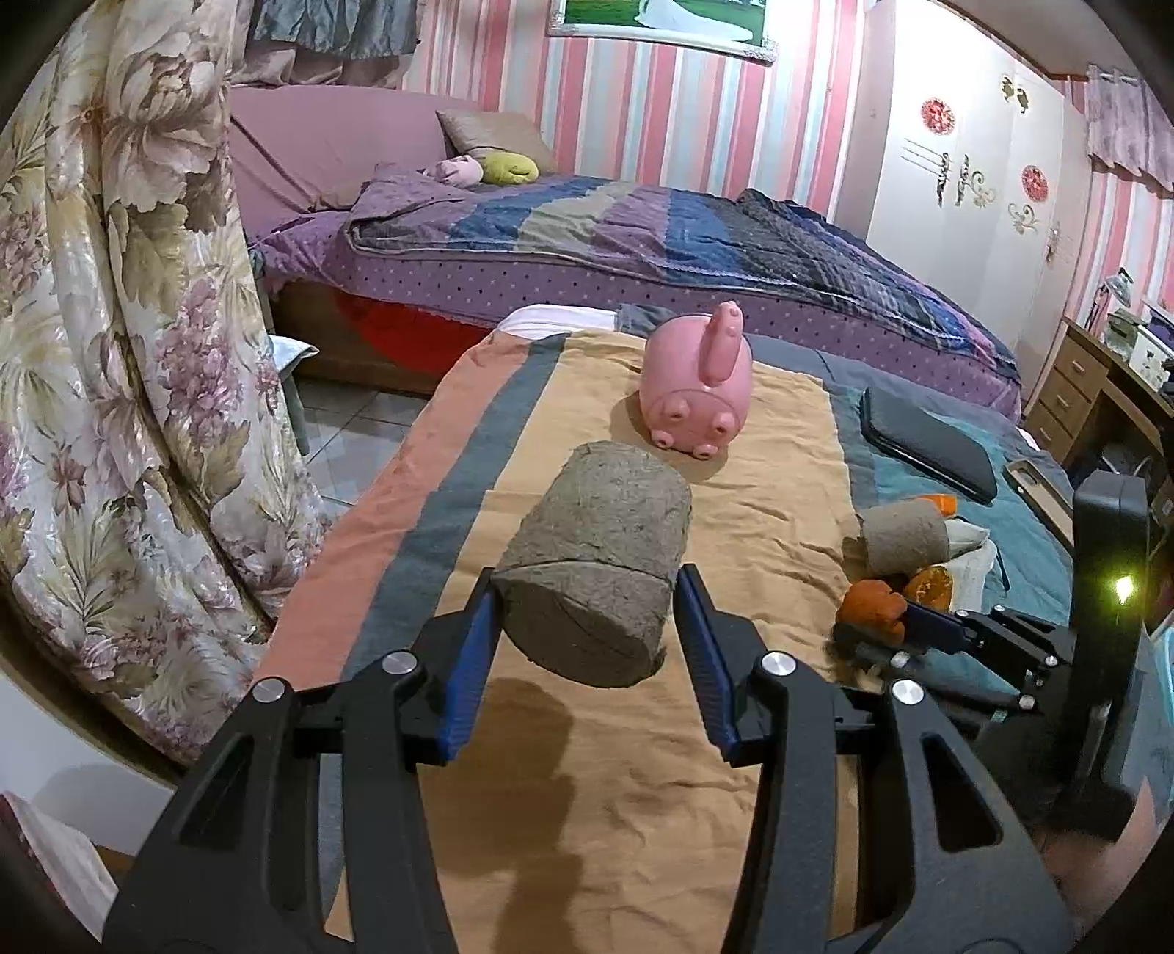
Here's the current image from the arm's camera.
The width of the grey-brown cardboard roll seen at <595, 566> is 4.1 centimeters.
The longest visible dimension of the grey-brown cardboard roll seen at <595, 566> is 6.7 centimeters.
The real-world distance between the grey-brown cardboard roll seen at <595, 566> and the bed seen at <661, 243> is approximately 90.3 centimeters.
Weighing the bed seen at <661, 243> against the tan cloth seen at <661, 734> for camera distance, the nearer is the tan cloth.
